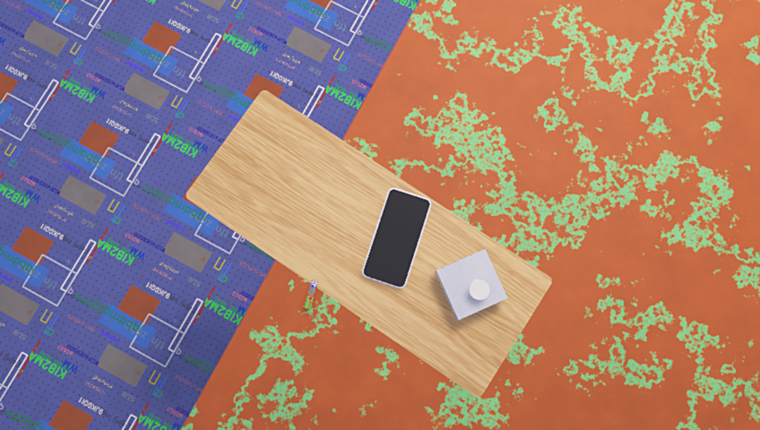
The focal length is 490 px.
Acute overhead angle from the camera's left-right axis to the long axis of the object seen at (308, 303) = 76°
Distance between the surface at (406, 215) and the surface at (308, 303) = 205 mm
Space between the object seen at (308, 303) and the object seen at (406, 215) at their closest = 71 mm
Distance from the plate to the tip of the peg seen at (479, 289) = 13 mm
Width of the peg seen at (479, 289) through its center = 30 mm
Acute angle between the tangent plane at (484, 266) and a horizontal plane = 0°
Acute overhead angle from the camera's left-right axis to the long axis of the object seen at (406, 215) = 72°
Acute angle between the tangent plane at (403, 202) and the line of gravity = 90°
